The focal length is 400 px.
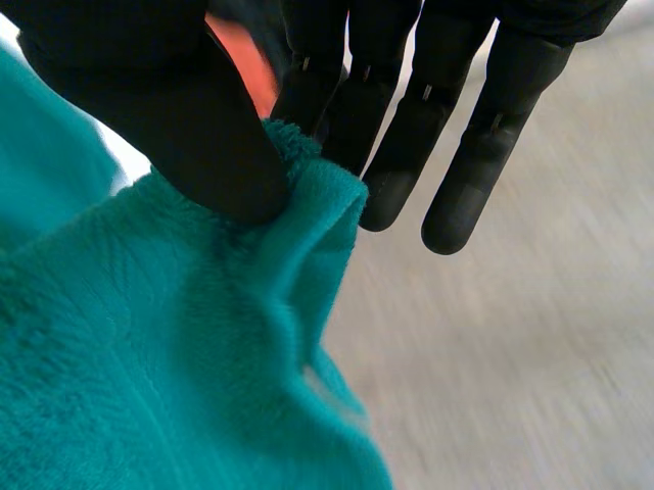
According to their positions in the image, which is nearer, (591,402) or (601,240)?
(591,402)

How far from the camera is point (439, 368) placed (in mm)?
596

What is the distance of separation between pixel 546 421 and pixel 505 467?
0.262 ft

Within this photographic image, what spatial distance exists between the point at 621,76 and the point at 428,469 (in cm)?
73.8

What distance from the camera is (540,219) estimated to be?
666 mm

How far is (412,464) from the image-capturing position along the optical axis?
541mm

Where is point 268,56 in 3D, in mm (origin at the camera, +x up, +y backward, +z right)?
(206, -447, -61)

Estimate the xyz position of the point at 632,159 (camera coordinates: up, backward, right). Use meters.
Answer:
(0.134, -0.653, 0.506)

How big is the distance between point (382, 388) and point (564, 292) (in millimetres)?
306

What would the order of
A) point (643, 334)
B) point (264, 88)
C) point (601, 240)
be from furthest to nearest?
point (601, 240) → point (643, 334) → point (264, 88)

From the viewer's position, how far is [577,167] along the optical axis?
0.68 m

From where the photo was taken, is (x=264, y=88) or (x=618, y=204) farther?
(x=618, y=204)

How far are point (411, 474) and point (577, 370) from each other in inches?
10.40

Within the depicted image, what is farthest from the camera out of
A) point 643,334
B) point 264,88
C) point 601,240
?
point 601,240

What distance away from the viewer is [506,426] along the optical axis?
1.738 ft

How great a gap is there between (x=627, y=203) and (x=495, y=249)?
0.21 metres

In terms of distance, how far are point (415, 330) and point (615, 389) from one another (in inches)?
10.51

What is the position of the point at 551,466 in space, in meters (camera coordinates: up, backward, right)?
(-0.278, -0.492, 0.281)

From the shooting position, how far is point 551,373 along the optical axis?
54.5 centimetres

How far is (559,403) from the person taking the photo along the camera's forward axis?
523 millimetres

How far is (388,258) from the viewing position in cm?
72.2

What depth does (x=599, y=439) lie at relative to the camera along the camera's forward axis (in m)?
0.49

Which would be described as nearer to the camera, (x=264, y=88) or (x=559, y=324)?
(x=264, y=88)
